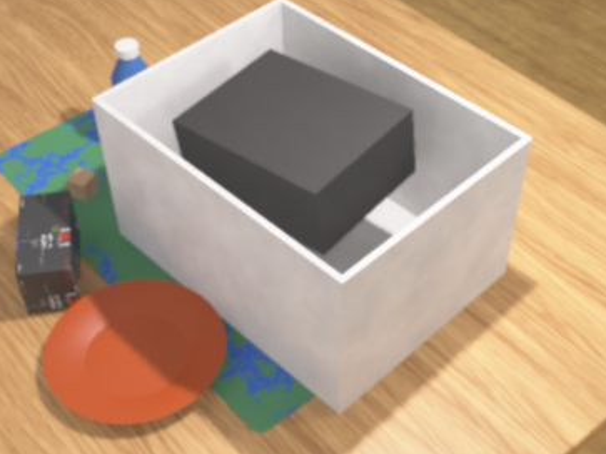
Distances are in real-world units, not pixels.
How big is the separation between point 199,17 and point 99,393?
763 mm

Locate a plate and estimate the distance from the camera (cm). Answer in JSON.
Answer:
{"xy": [134, 351], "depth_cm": 115.2}

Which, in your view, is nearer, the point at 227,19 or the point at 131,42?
the point at 131,42

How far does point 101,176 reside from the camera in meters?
1.373

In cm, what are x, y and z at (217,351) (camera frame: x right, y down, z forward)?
(-9.8, 14.3, 113.5)

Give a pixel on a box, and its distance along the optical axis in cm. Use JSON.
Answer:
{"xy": [299, 147], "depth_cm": 109.2}

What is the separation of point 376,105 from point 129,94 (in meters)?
0.292

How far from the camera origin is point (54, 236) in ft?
3.900

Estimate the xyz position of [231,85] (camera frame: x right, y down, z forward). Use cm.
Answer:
(-8.6, -16.9, 118.9)

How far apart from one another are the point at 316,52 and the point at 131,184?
299 mm

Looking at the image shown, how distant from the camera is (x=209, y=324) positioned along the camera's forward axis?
1165 mm

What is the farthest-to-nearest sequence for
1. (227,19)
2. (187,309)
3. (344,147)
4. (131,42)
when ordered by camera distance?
(227,19) → (131,42) → (187,309) → (344,147)

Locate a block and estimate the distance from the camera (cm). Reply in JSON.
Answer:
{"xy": [82, 184], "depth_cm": 131.9}

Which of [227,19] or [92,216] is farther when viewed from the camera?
[227,19]

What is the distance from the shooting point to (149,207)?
117.9cm

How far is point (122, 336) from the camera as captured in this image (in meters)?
1.168

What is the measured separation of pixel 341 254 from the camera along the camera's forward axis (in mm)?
1257

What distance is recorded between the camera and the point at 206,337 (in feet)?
3.787

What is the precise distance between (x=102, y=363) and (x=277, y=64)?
1.360 feet

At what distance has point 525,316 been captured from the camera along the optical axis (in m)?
1.187
